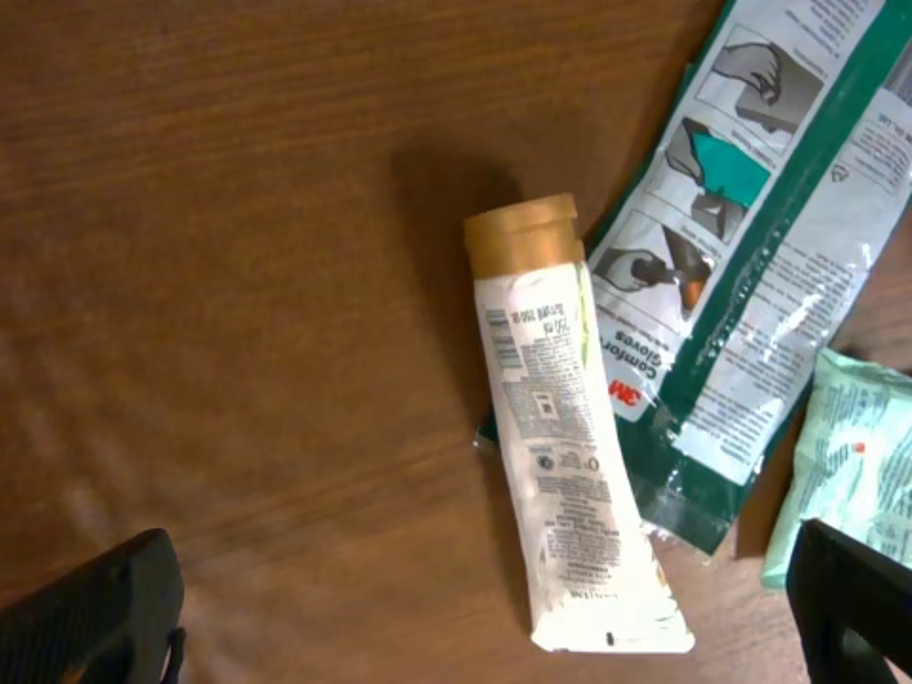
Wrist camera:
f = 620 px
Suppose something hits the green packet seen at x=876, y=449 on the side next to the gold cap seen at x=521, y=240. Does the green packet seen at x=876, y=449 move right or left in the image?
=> Right.
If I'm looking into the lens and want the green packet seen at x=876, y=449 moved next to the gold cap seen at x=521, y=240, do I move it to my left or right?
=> Right.
